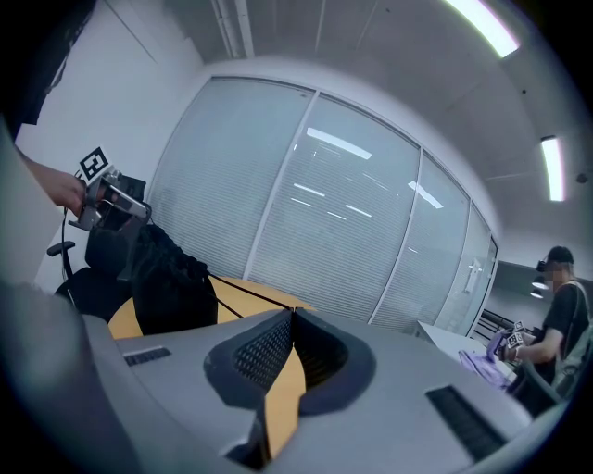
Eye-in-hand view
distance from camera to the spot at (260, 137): 89 centimetres
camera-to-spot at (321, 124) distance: 91 centimetres
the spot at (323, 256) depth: 98 centimetres
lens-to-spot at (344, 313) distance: 103 centimetres
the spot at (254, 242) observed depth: 94 centimetres
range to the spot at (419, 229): 102 centimetres
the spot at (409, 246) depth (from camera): 102 centimetres
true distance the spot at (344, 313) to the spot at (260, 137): 152 centimetres
